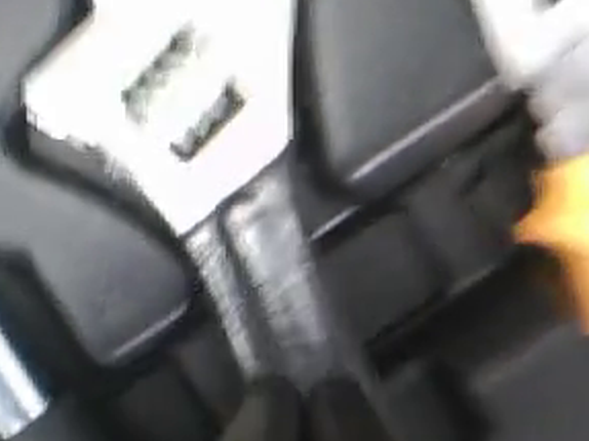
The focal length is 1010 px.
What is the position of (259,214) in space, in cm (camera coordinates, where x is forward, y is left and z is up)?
(15.7, 0.5, 0.1)

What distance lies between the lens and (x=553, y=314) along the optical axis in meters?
0.171

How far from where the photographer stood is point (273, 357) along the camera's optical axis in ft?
0.523

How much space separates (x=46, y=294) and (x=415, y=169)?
62 millimetres

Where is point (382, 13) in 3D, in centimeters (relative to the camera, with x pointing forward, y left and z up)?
(15.8, -1.4, 3.2)

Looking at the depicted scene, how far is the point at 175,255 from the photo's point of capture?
6.28 inches

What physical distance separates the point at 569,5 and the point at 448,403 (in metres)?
0.069

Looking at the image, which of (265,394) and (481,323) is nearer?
(265,394)

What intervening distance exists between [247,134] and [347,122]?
0.016 metres

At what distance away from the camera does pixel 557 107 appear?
0.172 metres

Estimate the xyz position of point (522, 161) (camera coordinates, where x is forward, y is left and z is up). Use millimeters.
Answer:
(184, -41, 11)

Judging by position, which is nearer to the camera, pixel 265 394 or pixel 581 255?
pixel 265 394

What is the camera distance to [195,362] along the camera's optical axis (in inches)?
6.66

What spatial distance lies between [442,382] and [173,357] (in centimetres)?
4.5

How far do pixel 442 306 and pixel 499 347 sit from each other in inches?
0.64

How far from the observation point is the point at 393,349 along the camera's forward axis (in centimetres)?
17.9

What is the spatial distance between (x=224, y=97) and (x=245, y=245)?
2.3 centimetres

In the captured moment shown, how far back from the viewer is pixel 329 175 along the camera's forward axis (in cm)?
16.1

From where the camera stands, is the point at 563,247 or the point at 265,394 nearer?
the point at 265,394

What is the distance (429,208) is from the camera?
0.183 m

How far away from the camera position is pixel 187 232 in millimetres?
156
